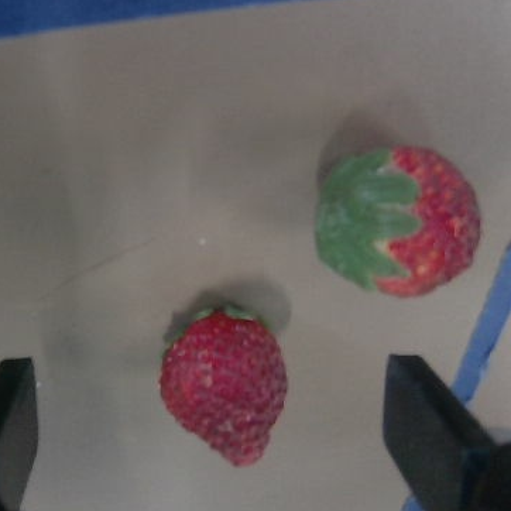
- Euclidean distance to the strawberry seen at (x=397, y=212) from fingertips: 0.06 metres
